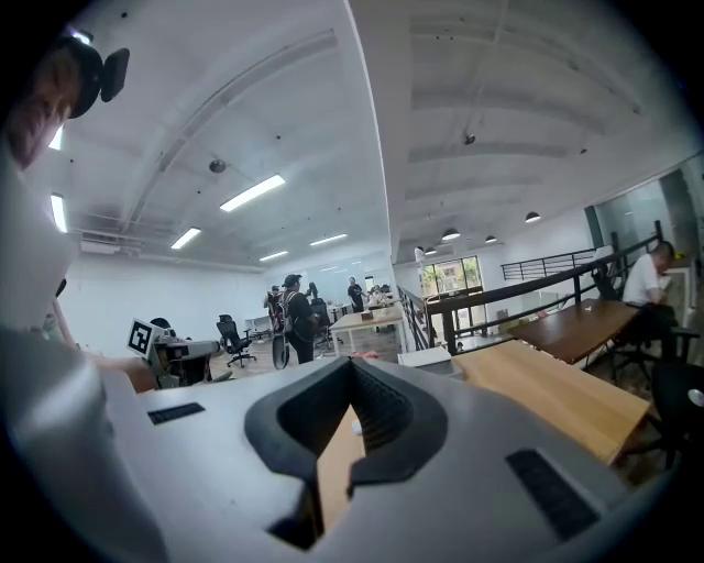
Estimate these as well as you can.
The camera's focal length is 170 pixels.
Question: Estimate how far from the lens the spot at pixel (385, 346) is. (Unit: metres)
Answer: 3.094 m.

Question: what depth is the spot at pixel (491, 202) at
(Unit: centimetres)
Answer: 481.6 cm.

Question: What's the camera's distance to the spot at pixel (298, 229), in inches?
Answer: 220.7 in.

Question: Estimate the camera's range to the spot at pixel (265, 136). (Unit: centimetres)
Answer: 192.3 cm.

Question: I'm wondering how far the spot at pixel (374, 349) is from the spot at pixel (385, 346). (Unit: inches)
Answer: 8.7 in.

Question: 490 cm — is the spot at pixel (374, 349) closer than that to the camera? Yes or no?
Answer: Yes.

